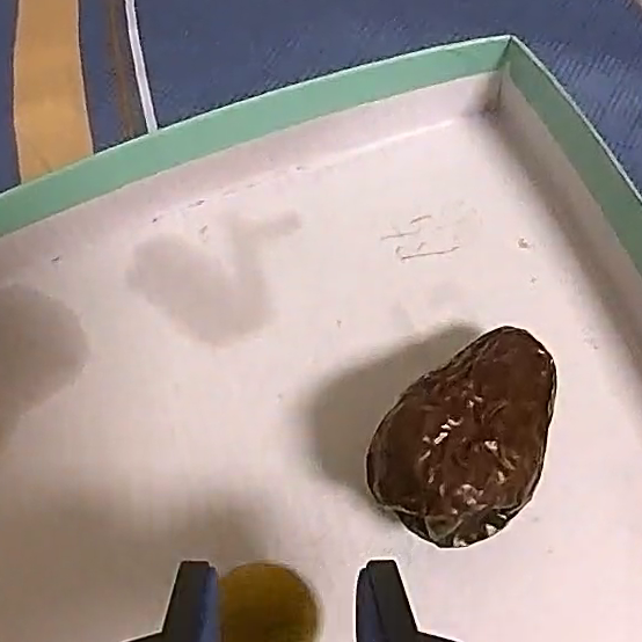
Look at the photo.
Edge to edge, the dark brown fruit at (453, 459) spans 34 mm.
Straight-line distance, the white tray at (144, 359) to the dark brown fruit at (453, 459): 88 mm.
